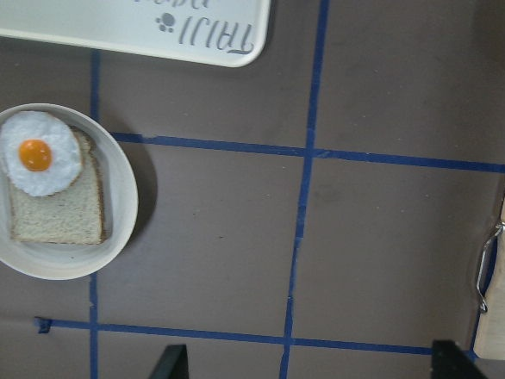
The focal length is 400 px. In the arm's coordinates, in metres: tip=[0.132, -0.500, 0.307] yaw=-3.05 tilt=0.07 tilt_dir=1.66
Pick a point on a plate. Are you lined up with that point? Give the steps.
Plate: pixel (43, 260)
Going straight down, the gripper lands at: (288, 212)
Gap right in the image ≈ -0.295 m
Gap up in the image ≈ -0.053 m
Image right, in the arm's axes = (cos(yaw), sin(yaw)) = (cos(-3.05), sin(-3.05)) = (-0.996, -0.091)
Image up, in the arm's axes = (-sin(yaw), cos(yaw)) = (0.091, -0.996)
Move = gap right × image right + gap up × image up = -0.295 × (-0.996, -0.091) + (-0.053) × (0.091, -0.996) = (0.289, 0.080) m
Goal = tip + move = (0.132, -0.500) + (0.289, 0.080) = (0.421, -0.420) m
Length of the move = √(0.289² + 0.080²) = 0.300 m
Lined up (within 0.02 m)? 0.300 ≥ 0.02, so no
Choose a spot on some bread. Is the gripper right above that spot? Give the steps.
Bread: pixel (67, 217)
Going straight down, the gripper lands at: (288, 212)
Gap right in the image ≈ -0.254 m
Gap up in the image ≈ 0.001 m
Image right, in the arm's axes = (cos(yaw), sin(yaw)) = (cos(-3.05), sin(-3.05)) = (-0.996, -0.091)
Image up, in the arm's axes = (-sin(yaw), cos(yaw)) = (0.091, -0.996)
Move = gap right × image right + gap up × image up = -0.254 × (-0.996, -0.091) + 0.001 × (0.091, -0.996) = (0.253, 0.022) m
Goal = tip + move = (0.132, -0.500) + (0.253, 0.022) = (0.385, -0.478) m
Length of the move = √(0.253² + 0.022²) = 0.254 m
Lined up (within 0.02 m)? 0.254 ≥ 0.02, so no
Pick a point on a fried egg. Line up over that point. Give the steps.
Fried egg: pixel (39, 146)
Going straight down, the gripper lands at: (288, 212)
Gap right in the image ≈ -0.267 m
Gap up in the image ≈ 0.084 m
Image right, in the arm's axes = (cos(yaw), sin(yaw)) = (cos(-3.05), sin(-3.05)) = (-0.996, -0.091)
Image up, in the arm's axes = (-sin(yaw), cos(yaw)) = (0.091, -0.996)
Move = gap right × image right + gap up × image up = -0.267 × (-0.996, -0.091) + 0.084 × (0.091, -0.996) = (0.274, -0.059) m
Goal = tip + move = (0.132, -0.500) + (0.274, -0.059) = (0.406, -0.559) m
Length of the move = √(0.274² + (-0.059)²) = 0.280 m
Lined up before moving (within 0.02 m)? 0.280 ≥ 0.02, so no
